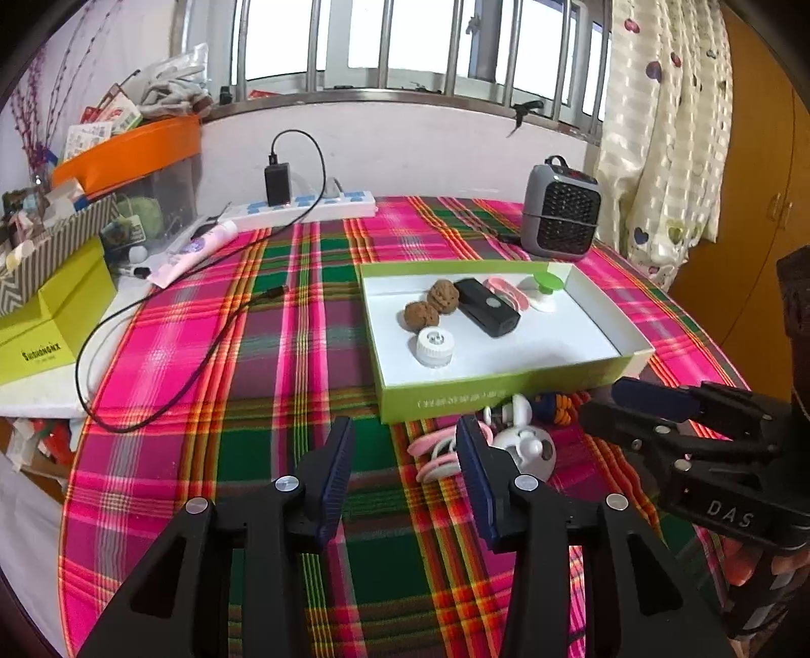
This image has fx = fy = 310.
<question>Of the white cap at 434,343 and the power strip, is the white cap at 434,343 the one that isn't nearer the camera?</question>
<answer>no</answer>
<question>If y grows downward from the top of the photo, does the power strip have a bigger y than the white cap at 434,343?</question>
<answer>no</answer>
